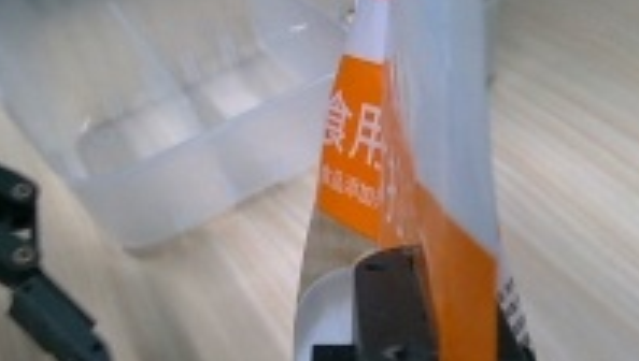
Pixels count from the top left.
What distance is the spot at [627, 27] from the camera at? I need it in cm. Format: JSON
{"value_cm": 38.9}
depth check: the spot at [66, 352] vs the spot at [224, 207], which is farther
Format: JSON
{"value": "spot at [224, 207]"}
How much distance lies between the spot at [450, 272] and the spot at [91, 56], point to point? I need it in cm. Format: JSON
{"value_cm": 36.5}
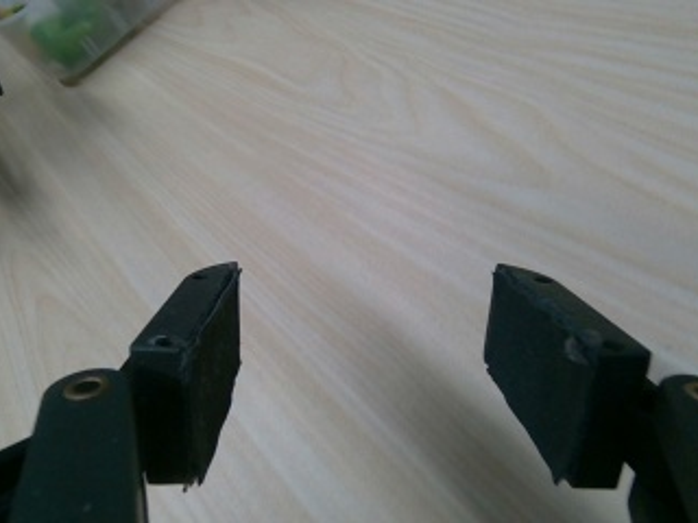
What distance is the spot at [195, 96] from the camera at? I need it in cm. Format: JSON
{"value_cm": 25.6}
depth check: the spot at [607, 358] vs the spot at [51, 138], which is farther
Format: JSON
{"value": "spot at [51, 138]"}
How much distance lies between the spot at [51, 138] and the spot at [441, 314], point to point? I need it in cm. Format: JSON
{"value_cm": 26.4}
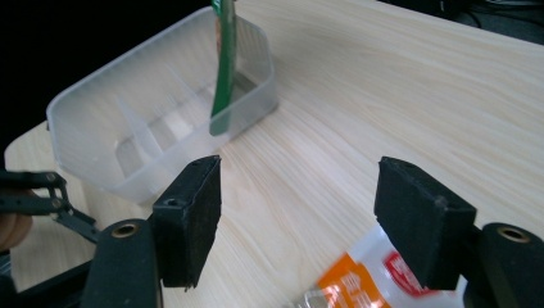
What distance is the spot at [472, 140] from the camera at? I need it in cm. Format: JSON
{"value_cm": 26.1}
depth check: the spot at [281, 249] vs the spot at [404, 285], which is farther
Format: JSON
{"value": "spot at [281, 249]"}
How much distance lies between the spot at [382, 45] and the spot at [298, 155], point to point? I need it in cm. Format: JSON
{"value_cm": 20.3}
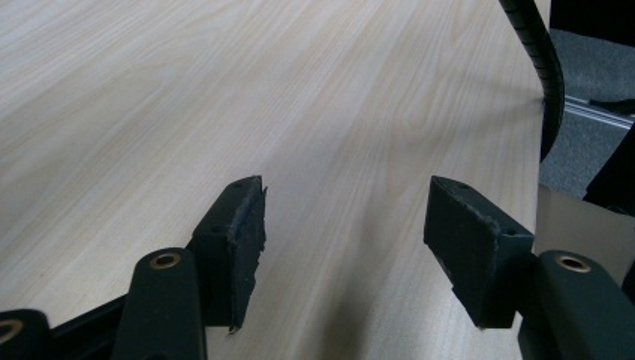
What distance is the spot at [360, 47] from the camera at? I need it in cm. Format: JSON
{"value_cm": 23.6}
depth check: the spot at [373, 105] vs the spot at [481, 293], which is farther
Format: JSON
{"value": "spot at [373, 105]"}
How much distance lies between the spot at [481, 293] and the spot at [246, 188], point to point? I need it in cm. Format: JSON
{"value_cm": 6.6}
